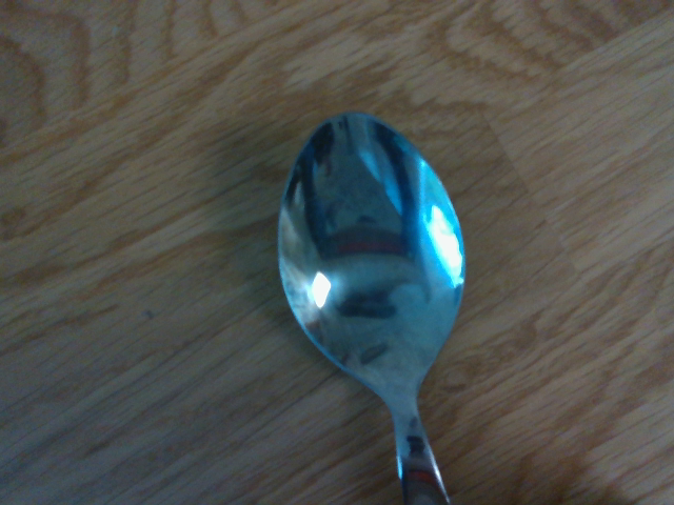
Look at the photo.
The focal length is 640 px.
camera range to the worktop at [126, 316] (millimeters) = 158
spoon position in the image = [369, 264]
the can range from camera (millimeters) = Not visible.
